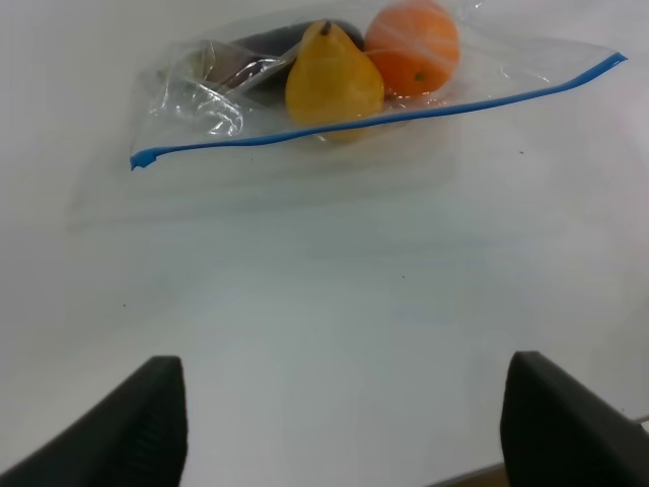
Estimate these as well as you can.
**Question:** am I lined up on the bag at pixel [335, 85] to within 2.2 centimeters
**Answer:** yes

